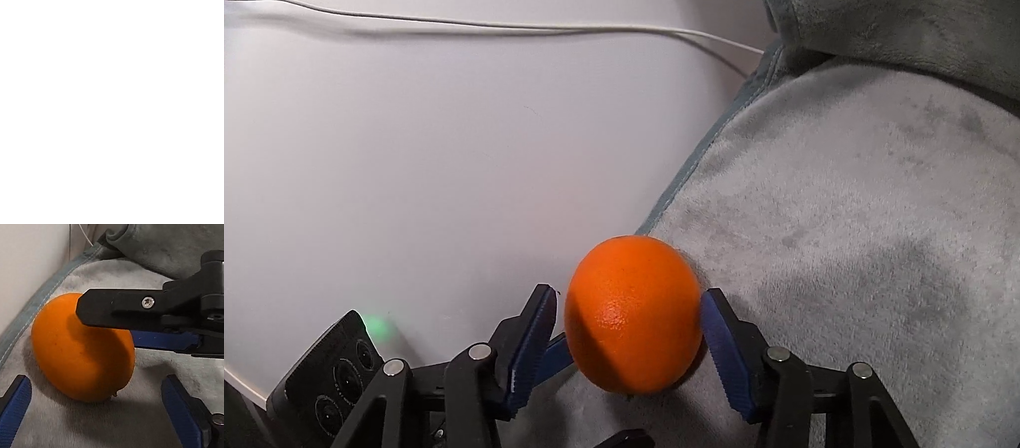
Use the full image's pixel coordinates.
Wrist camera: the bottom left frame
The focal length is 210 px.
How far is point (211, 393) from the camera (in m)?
0.16
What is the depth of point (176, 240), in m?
0.26
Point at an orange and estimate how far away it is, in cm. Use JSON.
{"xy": [74, 354], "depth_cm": 10.7}
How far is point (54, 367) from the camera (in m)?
0.11
